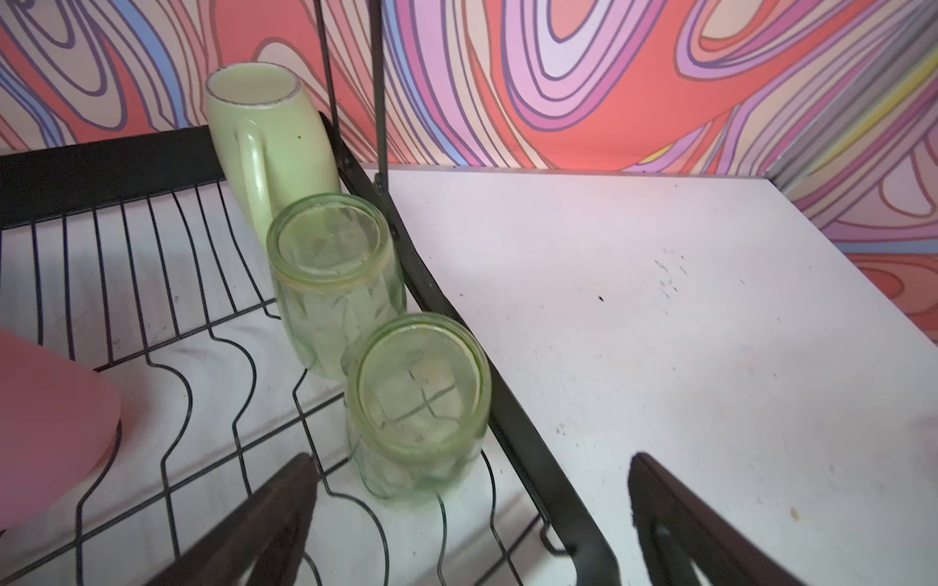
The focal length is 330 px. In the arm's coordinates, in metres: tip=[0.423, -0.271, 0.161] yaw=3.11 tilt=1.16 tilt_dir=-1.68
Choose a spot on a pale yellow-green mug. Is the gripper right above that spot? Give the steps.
Pale yellow-green mug: pixel (269, 132)
Where the gripper would land: (428, 526)
Gap right in the image ≈ -0.128 m
Gap up in the image ≈ 0.189 m
Image right, in the arm's axes = (cos(yaw), sin(yaw)) = (cos(3.11), sin(3.11)) = (-1.000, 0.032)
Image up, in the arm's axes = (-sin(yaw), cos(yaw)) = (-0.032, -1.000)
Move = gap right × image right + gap up × image up = -0.128 × (-1.000, 0.032) + 0.189 × (-0.032, -1.000) = (0.122, -0.193) m
New position = tip + move = (0.423, -0.271) + (0.122, -0.193) = (0.545, -0.464) m
Length of the move = √(0.122² + (-0.193)²) = 0.228 m
Lined up (within 0.02 m)? 0.228 ≥ 0.02, so no
